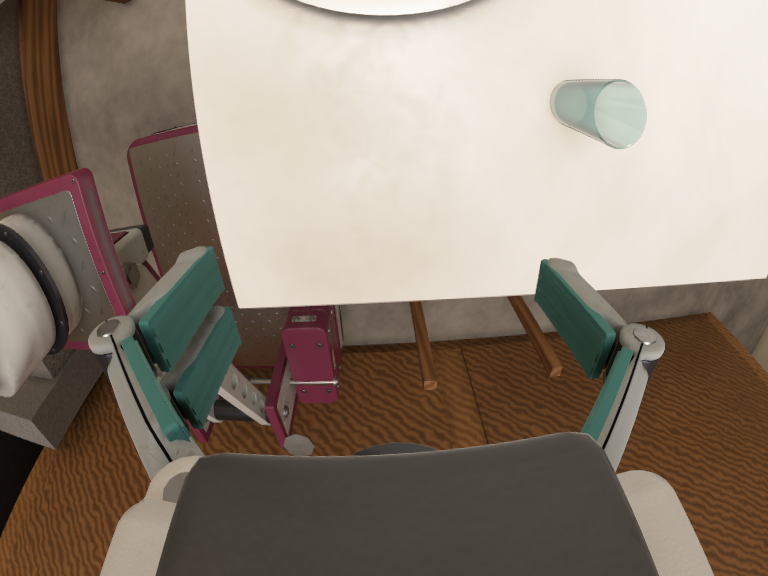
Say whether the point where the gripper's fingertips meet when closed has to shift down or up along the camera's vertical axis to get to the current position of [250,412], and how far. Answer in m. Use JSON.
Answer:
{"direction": "down", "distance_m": 0.294}

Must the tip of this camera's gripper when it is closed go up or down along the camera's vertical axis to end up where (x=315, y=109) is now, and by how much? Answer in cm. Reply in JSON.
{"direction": "up", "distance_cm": 16.7}

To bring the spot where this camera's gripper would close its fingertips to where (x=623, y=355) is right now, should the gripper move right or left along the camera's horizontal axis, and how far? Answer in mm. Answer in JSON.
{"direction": "right", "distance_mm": 63}

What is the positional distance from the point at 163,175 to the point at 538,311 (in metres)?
1.391

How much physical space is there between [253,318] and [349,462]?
3.607 feet

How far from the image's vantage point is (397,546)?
1.6 cm

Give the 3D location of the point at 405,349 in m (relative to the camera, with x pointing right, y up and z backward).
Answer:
(0.084, -0.239, -1.393)

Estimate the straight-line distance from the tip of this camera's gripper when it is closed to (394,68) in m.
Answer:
0.254

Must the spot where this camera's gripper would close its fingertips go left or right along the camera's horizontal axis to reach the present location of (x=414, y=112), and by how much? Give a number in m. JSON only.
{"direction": "right", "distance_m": 0.029}

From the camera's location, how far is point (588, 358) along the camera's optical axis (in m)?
0.097

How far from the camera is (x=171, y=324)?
3.61 inches

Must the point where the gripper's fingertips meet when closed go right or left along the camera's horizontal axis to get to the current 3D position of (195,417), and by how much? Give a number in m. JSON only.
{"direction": "left", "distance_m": 0.059}

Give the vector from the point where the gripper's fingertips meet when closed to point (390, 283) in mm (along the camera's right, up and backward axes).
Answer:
(8, 5, -278)

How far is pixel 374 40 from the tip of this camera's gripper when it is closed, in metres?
0.264

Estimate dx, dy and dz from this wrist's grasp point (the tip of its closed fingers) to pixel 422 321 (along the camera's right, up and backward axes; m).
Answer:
(0.120, -0.104, -0.980)

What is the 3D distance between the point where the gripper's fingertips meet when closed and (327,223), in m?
0.253

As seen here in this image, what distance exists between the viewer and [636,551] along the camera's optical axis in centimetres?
1.4

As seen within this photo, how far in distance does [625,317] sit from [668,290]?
27.2cm

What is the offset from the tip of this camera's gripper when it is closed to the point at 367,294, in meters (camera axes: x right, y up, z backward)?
(-0.019, -0.007, -0.285)

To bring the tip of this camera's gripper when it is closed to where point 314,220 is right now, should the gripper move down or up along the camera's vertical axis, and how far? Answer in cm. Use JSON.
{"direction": "up", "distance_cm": 7.0}
